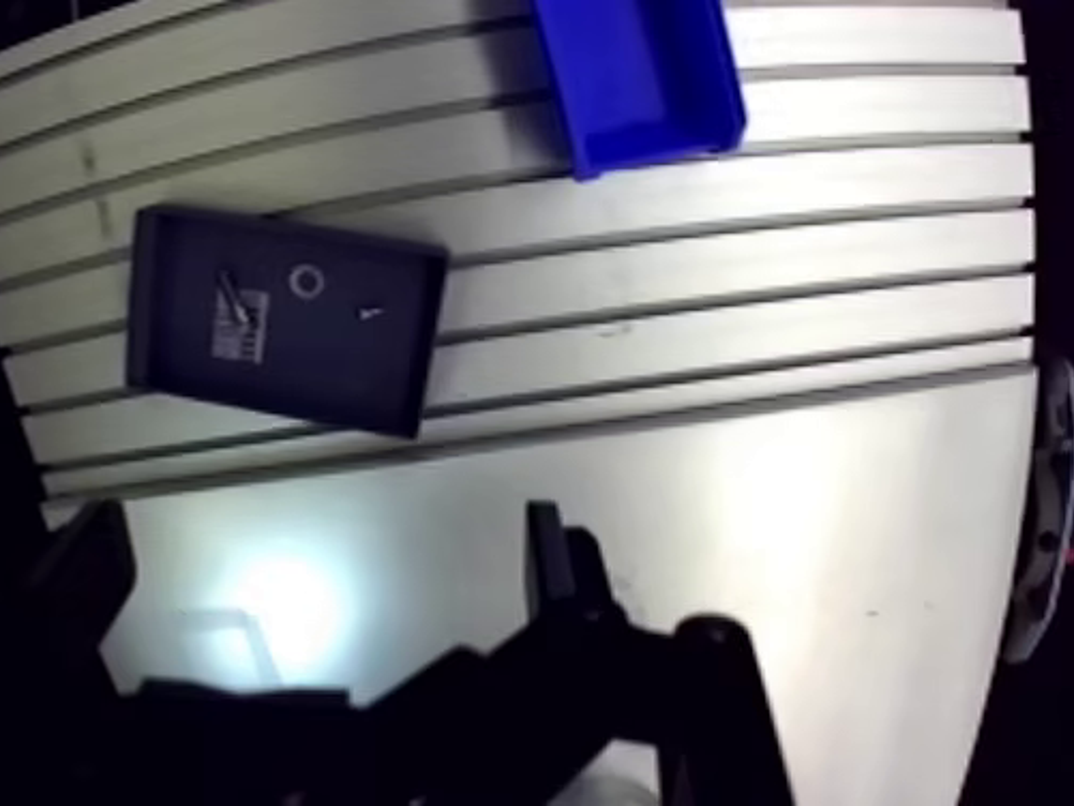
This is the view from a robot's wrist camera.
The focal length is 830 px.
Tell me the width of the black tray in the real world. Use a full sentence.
Side to side, the width of the black tray is about 130 mm.
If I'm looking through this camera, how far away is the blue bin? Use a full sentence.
The estimated depth of the blue bin from the camera is 472 mm.
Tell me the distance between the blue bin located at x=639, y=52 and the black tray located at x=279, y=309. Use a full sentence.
The estimated distance from the black tray located at x=279, y=309 to the blue bin located at x=639, y=52 is 290 mm.
